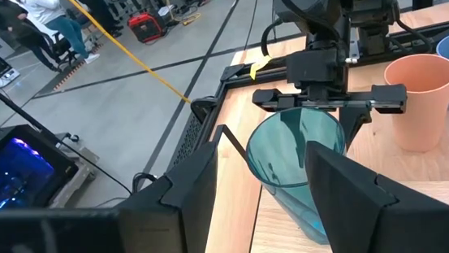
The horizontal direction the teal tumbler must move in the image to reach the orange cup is right.
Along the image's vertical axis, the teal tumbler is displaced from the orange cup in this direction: down.
